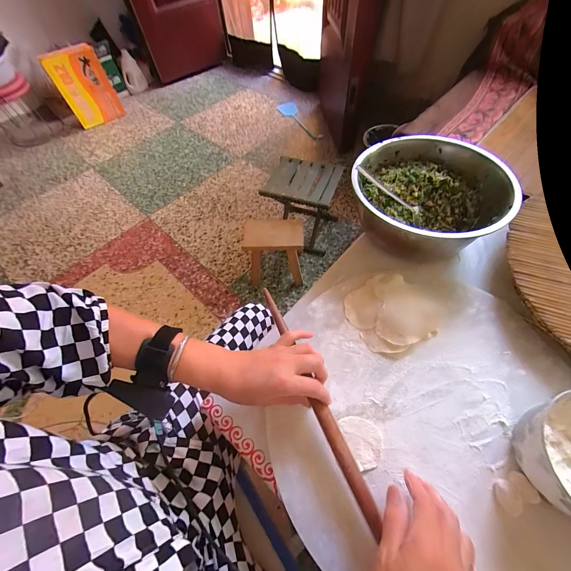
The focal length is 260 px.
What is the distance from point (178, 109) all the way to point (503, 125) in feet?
6.685

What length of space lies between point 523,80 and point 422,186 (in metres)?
1.057

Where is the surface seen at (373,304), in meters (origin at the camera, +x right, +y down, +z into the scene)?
(0.141, 0.030, 0.427)

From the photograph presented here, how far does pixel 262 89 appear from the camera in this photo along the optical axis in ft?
6.882

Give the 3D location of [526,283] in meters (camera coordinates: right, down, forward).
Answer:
(0.371, -0.003, 0.405)

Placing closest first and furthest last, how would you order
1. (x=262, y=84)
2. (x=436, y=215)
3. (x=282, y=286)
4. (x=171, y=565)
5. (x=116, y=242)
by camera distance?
(x=171, y=565), (x=436, y=215), (x=282, y=286), (x=116, y=242), (x=262, y=84)

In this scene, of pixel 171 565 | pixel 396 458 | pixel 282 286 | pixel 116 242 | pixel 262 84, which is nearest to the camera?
pixel 171 565

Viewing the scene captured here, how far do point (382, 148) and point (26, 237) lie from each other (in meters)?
1.838

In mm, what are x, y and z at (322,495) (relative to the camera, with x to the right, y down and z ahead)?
(44, 253, 319)

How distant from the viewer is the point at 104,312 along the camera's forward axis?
0.299m

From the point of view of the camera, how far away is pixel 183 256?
51.98 inches

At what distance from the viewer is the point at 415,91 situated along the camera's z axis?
144.2 centimetres

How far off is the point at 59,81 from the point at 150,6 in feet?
2.607

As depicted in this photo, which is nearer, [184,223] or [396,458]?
[396,458]

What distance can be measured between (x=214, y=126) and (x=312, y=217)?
111.7 centimetres

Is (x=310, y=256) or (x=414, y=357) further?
(x=310, y=256)

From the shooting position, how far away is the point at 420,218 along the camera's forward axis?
0.517 m

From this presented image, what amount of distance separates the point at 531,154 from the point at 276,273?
1.051 m

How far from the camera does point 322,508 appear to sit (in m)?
0.312

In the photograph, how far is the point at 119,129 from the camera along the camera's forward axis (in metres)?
1.939

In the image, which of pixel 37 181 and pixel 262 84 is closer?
pixel 37 181

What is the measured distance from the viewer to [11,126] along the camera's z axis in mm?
1873

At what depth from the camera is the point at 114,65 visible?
1.977 m
